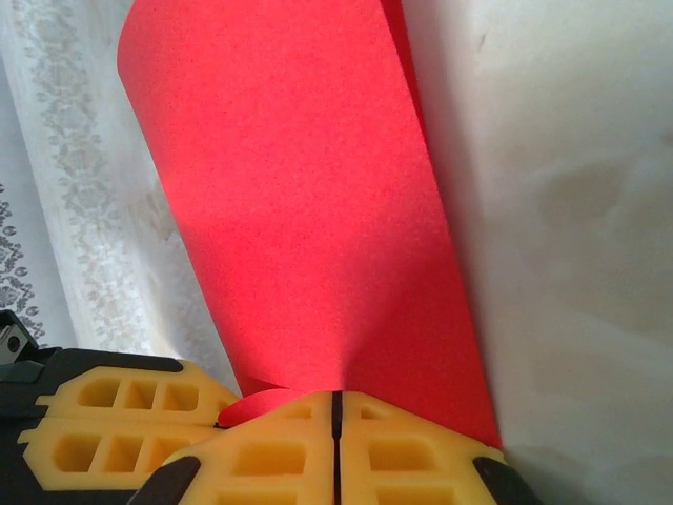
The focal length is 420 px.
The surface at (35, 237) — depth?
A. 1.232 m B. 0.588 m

B.

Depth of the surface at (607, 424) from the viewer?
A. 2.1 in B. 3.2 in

A.

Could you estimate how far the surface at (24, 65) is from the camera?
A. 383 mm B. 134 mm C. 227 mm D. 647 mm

A.

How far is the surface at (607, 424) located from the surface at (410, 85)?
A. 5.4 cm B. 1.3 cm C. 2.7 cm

A.

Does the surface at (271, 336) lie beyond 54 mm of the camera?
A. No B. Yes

B.

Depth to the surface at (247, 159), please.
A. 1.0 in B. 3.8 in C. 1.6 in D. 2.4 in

B.

